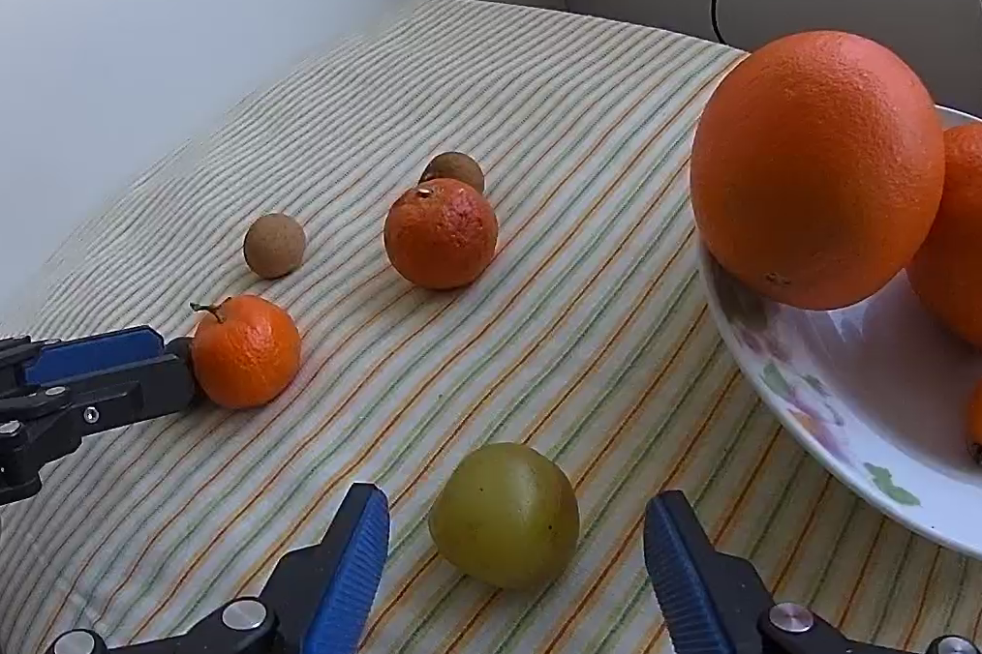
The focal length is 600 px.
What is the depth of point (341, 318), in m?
0.204
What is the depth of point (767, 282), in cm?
12.7
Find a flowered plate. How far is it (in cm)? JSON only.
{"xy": [869, 382], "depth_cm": 14.4}
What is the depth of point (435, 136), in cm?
27.3
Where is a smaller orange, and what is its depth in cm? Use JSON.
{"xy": [244, 339], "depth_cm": 17.2}
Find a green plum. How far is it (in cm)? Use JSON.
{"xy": [503, 518], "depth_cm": 11.9}
